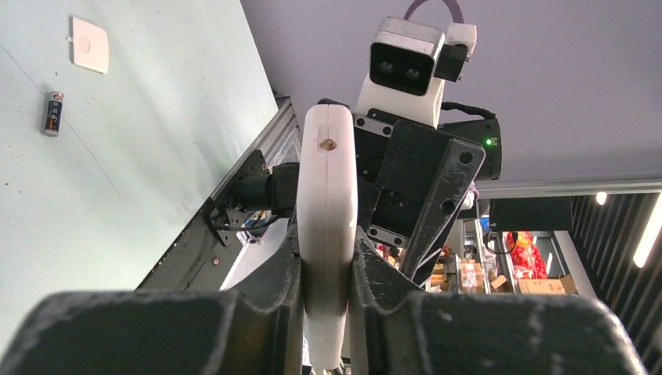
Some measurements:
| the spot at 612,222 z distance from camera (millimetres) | 3405 |
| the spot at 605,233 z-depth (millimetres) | 3524 |
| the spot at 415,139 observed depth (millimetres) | 227 |
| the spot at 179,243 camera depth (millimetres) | 459 |
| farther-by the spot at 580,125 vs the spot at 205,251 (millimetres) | 193 |
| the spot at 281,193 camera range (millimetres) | 528 |
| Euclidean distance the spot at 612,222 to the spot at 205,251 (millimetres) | 4218 |
